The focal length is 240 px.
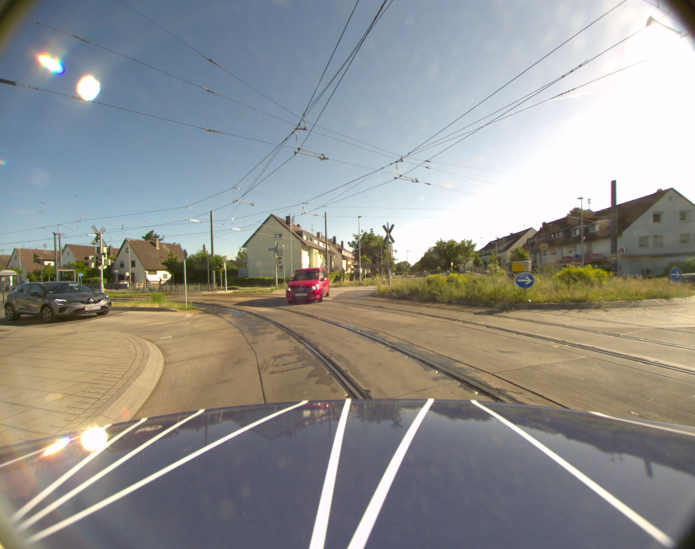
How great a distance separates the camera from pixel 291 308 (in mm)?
11777

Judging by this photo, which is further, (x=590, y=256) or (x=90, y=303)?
(x=590, y=256)

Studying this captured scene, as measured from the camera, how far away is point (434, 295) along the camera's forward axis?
11806 millimetres

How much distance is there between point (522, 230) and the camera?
62.5m

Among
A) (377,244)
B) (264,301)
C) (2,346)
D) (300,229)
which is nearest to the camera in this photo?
(2,346)

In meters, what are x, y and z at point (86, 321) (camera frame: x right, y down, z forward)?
(-11.13, 1.86, 10.34)

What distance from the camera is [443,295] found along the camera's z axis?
1152 centimetres

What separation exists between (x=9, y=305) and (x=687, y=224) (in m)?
57.5

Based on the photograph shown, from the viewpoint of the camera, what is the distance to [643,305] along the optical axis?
7871 millimetres

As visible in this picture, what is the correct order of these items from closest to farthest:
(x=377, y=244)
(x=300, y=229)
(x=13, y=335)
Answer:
(x=13, y=335) → (x=300, y=229) → (x=377, y=244)

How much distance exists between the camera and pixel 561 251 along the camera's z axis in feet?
134

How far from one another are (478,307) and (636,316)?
4.10 meters

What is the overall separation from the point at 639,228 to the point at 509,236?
4009 cm

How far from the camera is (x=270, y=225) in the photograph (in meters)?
41.4

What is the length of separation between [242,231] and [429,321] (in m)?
18.9

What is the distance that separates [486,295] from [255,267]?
38.7 m

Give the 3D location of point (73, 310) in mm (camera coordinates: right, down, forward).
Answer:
(-10747, 1276, 9533)

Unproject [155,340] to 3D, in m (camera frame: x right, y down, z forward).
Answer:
(-5.42, 1.76, 6.83)

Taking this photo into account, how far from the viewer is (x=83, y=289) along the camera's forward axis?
1097 centimetres

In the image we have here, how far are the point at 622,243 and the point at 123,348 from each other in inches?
1807

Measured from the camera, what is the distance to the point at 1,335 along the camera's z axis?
7281mm

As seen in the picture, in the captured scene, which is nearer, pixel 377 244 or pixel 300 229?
pixel 300 229

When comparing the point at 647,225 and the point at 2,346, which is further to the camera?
the point at 647,225
